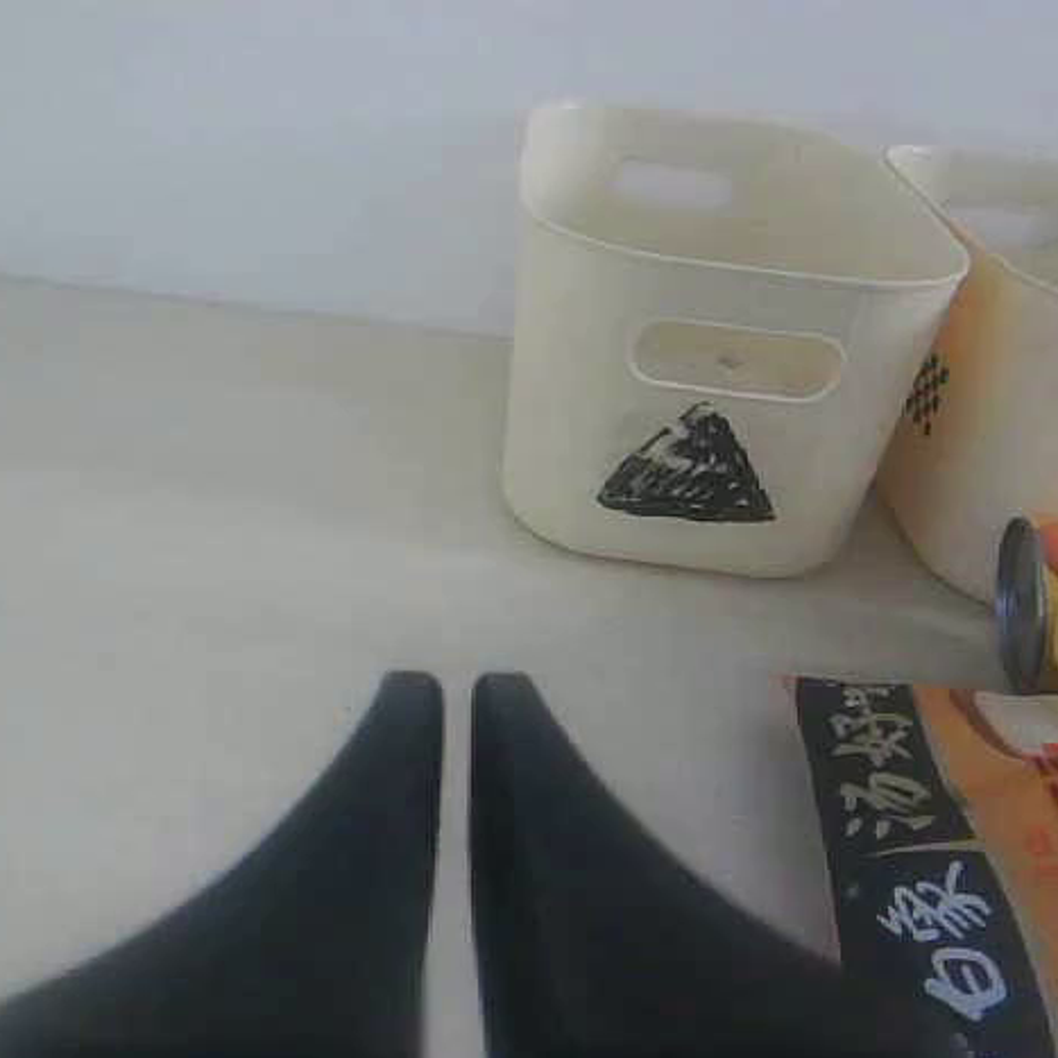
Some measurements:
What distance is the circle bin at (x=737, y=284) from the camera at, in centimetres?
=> 39.5 cm
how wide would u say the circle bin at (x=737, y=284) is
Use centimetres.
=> 15.0 cm
